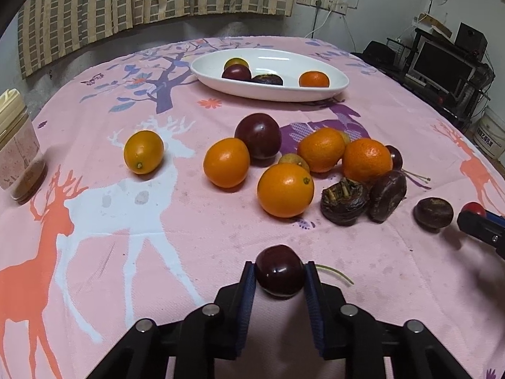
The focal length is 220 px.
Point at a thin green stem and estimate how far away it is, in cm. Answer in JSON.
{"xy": [322, 267], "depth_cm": 13.7}
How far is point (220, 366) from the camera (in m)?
0.093
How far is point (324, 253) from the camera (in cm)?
14.3
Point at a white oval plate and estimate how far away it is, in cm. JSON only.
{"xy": [289, 66], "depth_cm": 36.7}
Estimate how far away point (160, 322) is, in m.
0.101
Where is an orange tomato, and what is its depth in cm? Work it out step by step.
Pixel: (285, 189)
Edges: (256, 190), (314, 190)
Size in pixels = 314 − 256 = 58 px
True size ≈ 3.6 cm
Depth = focal length × true size ÷ size in pixels = 220 × 3.6 ÷ 58 = 13.7 cm
